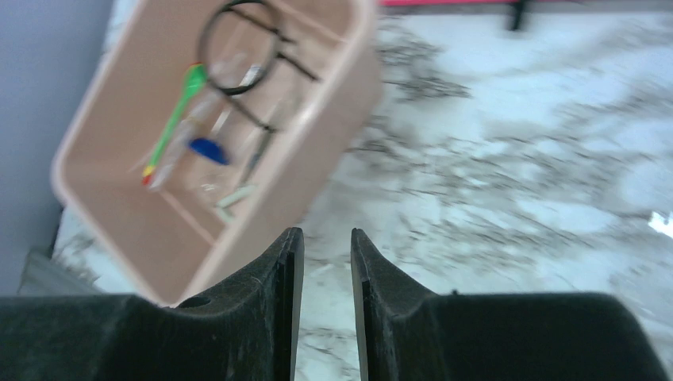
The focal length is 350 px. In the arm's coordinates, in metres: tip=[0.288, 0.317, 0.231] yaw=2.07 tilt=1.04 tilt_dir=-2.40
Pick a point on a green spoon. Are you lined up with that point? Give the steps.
Green spoon: pixel (194, 75)
Going straight down, the gripper lands at: (415, 234)
Gap right in the image: about -0.205 m
Gap up in the image: about 0.167 m
Image right, in the arm's axes = (cos(yaw), sin(yaw)) = (cos(2.07), sin(2.07)) = (-0.479, 0.878)
Image up, in the arm's axes = (-sin(yaw), cos(yaw)) = (-0.878, -0.479)
Move = gap right * image right + gap up * image up = -0.205 * (-0.479, 0.878) + 0.167 * (-0.878, -0.479) = (-0.048, -0.260) m
Goal = tip + move = (0.288, 0.317) + (-0.048, -0.260) = (0.240, 0.057) m
Distance to move = sqrt((-0.048)^2 + (-0.260)^2) = 0.264 m
Lined up (within 0.02 m)? 0.264 >= 0.02, so no
